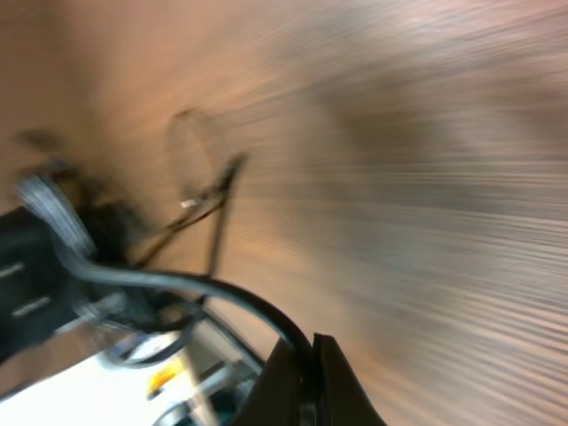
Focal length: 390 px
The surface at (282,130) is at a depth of 28 cm.
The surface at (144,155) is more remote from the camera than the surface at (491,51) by 45 cm.
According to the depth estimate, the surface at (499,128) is 15 cm from the camera.
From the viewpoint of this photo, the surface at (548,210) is 15 cm away.
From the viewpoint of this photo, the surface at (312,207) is 28 cm away.
